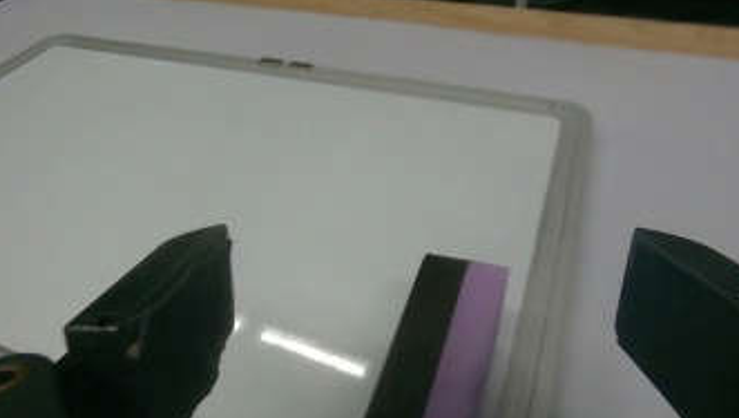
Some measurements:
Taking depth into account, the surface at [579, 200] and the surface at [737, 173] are 3.7 in apart.
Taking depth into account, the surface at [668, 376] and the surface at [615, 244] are 6.4 in apart.
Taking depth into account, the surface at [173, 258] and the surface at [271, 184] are 7.7 in apart.
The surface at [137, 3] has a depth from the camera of 19.8 in.
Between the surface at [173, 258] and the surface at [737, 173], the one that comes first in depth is the surface at [173, 258].
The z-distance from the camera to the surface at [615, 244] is 9.0 in.
